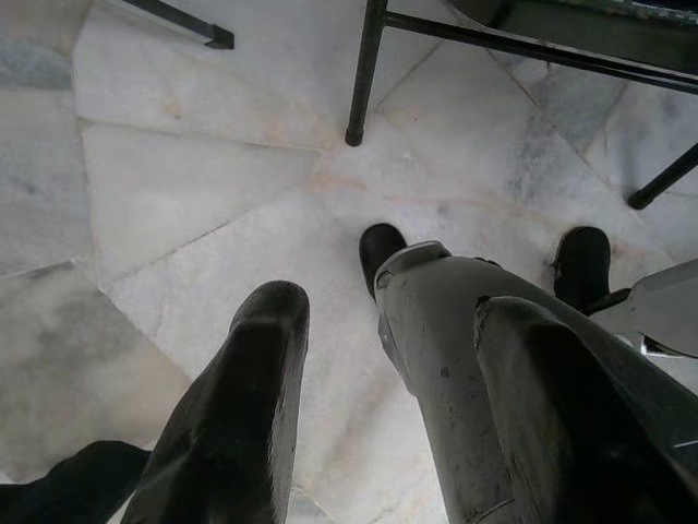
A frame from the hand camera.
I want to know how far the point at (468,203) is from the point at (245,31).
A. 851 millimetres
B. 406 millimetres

B

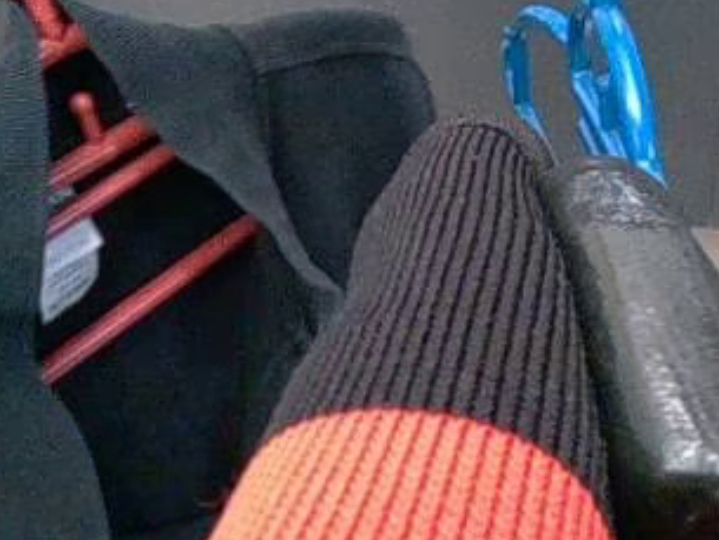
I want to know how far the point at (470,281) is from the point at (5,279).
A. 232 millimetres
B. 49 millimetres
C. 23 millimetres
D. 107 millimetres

A

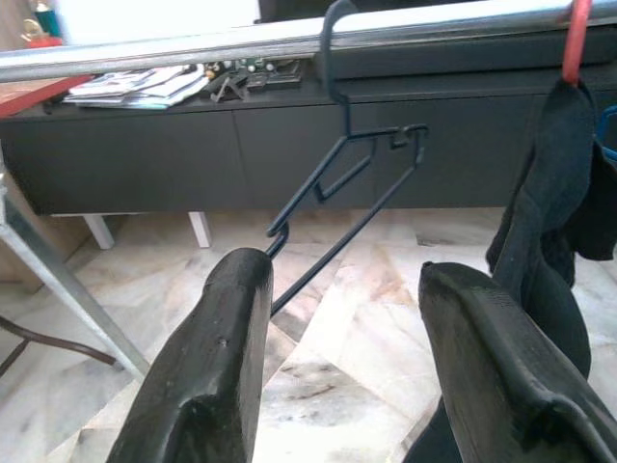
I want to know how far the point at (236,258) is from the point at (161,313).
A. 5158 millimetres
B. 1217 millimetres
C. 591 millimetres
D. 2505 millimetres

B

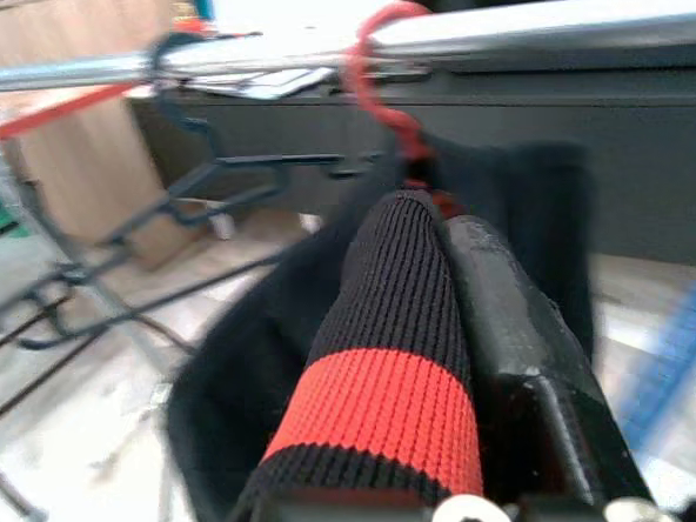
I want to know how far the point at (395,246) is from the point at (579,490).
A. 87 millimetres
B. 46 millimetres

B

